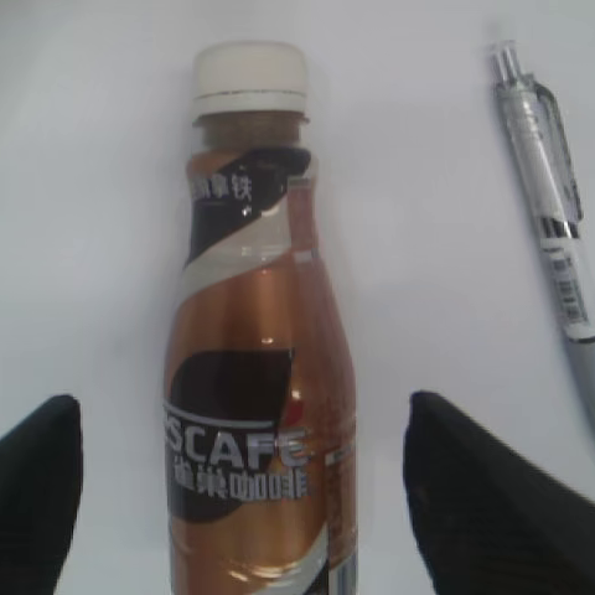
- In a mirrored copy of the camera image, which side of the bottle at pixel (x=260, y=402) would the grey pen at pixel (x=527, y=104) appear on: left or right?
- Left
- In a Ken Burns effect going from the bottle at pixel (x=260, y=402) to the grey pen at pixel (x=527, y=104), does the view drift left or right?
- Right
